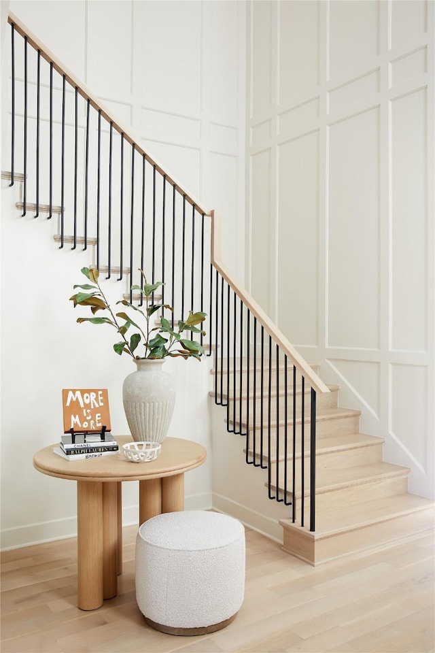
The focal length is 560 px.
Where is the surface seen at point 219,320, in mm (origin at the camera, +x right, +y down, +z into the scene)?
(15, -58, 4996)

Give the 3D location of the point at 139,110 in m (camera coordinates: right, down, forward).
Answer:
(-0.67, -1.86, 4.82)

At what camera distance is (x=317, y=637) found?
7.44 ft

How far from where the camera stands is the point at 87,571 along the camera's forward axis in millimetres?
2477

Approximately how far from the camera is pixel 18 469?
3.22 metres

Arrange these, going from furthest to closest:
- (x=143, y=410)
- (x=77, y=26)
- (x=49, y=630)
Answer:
(x=77, y=26) > (x=143, y=410) > (x=49, y=630)

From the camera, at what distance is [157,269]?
4762mm

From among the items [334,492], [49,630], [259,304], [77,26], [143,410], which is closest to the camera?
[49,630]

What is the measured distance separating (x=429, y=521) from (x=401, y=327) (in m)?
1.32

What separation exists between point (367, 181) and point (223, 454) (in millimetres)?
2331

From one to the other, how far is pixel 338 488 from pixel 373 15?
11.5 ft

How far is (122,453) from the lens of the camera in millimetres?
2592

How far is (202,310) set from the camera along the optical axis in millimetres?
3955

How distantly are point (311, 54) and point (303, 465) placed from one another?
3.64 metres

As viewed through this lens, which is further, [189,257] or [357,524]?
[189,257]

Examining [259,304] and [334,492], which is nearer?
[334,492]

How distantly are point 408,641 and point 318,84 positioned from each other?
4168 mm

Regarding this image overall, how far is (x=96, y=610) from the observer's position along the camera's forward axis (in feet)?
8.17

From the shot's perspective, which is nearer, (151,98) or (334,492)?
(334,492)

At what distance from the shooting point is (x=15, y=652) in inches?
84.7

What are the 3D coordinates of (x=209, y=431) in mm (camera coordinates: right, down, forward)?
(-55, 736, 3918)

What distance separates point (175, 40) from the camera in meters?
5.05

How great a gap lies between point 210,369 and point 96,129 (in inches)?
87.5
